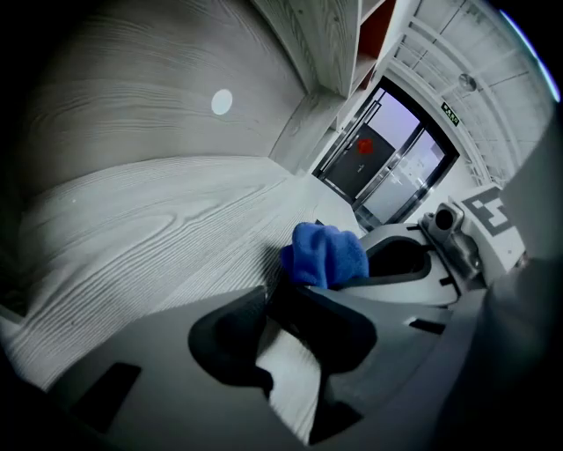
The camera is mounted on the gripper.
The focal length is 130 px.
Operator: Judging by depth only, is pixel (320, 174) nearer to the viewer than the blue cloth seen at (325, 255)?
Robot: No.
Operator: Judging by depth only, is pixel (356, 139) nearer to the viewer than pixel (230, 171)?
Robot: No.
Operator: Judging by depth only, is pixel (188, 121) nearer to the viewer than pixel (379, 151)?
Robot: Yes.
